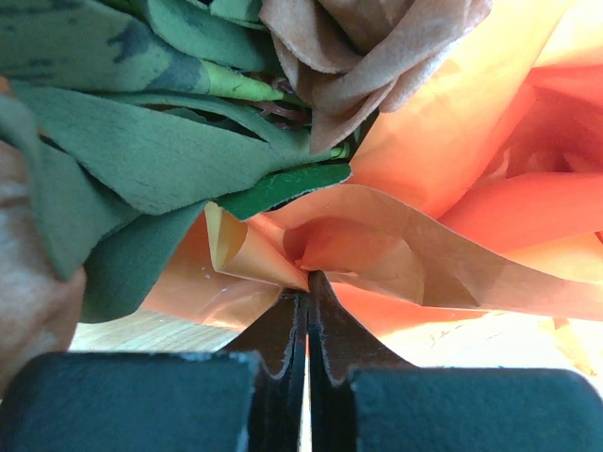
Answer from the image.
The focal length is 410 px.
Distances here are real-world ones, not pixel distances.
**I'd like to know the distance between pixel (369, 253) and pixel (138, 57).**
8.6 cm.

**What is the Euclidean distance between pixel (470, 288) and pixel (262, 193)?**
7.6 cm.

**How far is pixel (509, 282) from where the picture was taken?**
12.7 cm.

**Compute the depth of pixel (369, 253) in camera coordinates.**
13.2 cm.

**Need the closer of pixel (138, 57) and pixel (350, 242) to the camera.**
Pixel (138, 57).

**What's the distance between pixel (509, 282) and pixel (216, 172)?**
9.7 cm.

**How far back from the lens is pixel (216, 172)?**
9.4 cm.

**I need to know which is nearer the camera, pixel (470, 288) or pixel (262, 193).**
Pixel (262, 193).

